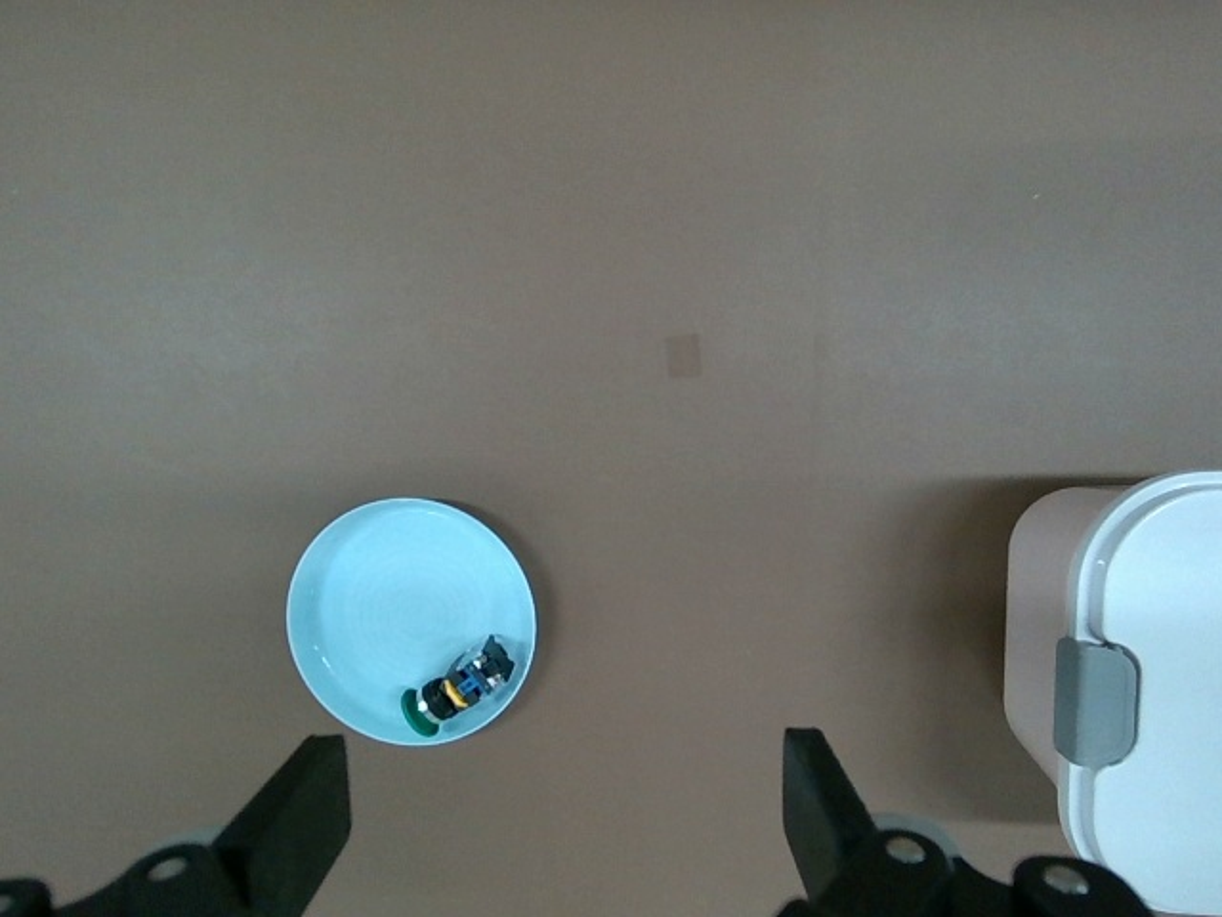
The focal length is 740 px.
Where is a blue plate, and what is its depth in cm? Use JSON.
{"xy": [413, 618], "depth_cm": 55.2}
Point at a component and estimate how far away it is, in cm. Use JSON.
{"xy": [461, 688], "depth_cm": 51.7}
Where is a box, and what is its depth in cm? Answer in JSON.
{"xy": [1135, 669], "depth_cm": 37.6}
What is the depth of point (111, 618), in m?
0.57
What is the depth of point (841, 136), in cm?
50.7
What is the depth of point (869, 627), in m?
0.54
